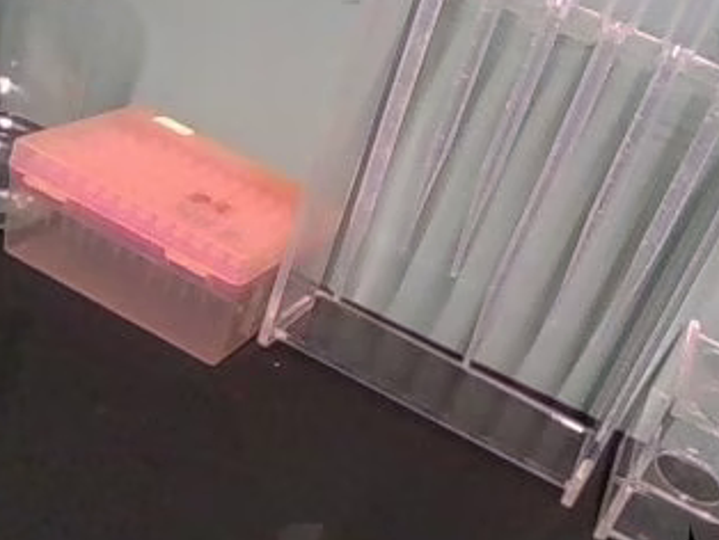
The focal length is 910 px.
[request] Which sits in front relative to the camera, point (x=717, y=117) or point (x=479, y=367)?
A) point (x=717, y=117) B) point (x=479, y=367)
[reply] A) point (x=717, y=117)
[request] What depth would a depth sensor at the camera report for point (x=253, y=353)?
A) 65.0 centimeters B) 39.6 centimeters
[reply] B) 39.6 centimeters
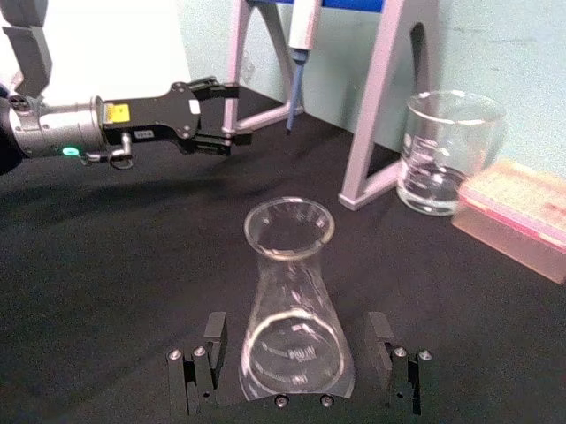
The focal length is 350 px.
[request] Which sits in front relative to the camera, point (x=59, y=367) or point (x=515, y=199)?
A) point (x=515, y=199) B) point (x=59, y=367)
[reply] B) point (x=59, y=367)
[request] What depth would a depth sensor at the camera report for point (x=432, y=24)?
A) 20.1 centimeters B) 35.1 centimeters C) 61.4 centimeters
[reply] B) 35.1 centimeters
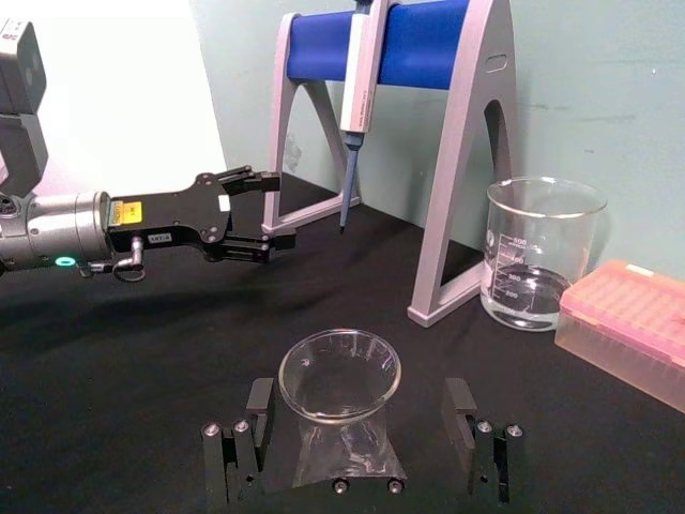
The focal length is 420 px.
[request] Which sits in front relative to the camera, point (x=611, y=394) or point (x=145, y=18)?
A) point (x=611, y=394) B) point (x=145, y=18)
[reply] A) point (x=611, y=394)
[request] What depth would a depth sensor at the camera report for point (x=306, y=193)?
A) 129.6 centimeters B) 73.0 centimeters
[reply] B) 73.0 centimeters
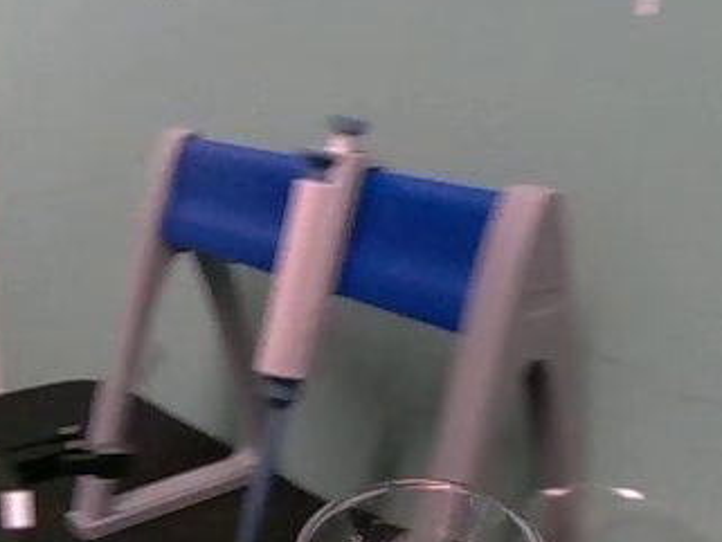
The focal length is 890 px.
[request] Which sits in front relative to the camera, point (x=160, y=75) or point (x=275, y=174)?
A) point (x=275, y=174) B) point (x=160, y=75)
[reply] A) point (x=275, y=174)
[request] What depth would a depth sensor at the camera report for point (x=57, y=14)?
A) 18.9 centimeters B) 84.9 centimeters C) 31.2 centimeters D) 51.5 centimeters
[reply] B) 84.9 centimeters
